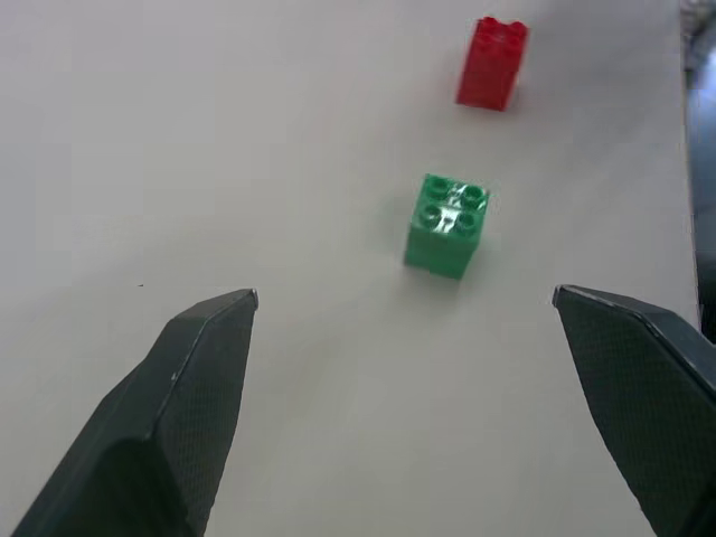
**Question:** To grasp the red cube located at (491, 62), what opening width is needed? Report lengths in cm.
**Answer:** Maybe 3.3 cm.

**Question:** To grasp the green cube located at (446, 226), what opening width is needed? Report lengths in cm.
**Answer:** Maybe 3.1 cm.

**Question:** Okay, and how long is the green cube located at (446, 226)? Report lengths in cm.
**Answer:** Around 4.6 cm, longest side.

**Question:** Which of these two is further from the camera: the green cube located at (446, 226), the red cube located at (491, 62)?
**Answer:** The red cube is the farther one.

